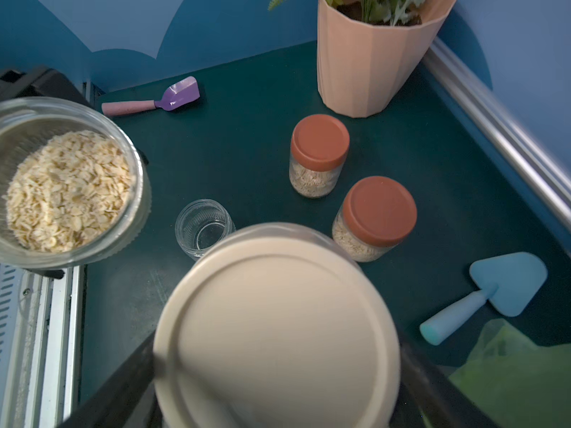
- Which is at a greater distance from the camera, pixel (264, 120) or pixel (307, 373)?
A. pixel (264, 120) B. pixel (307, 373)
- A. pixel (264, 120)
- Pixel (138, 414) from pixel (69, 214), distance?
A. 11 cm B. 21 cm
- A. 11 cm
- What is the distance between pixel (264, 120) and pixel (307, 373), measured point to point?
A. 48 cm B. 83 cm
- A. 48 cm
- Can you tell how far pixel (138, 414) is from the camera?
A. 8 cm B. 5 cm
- A. 8 cm
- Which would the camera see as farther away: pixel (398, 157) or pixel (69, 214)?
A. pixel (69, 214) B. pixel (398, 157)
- B. pixel (398, 157)
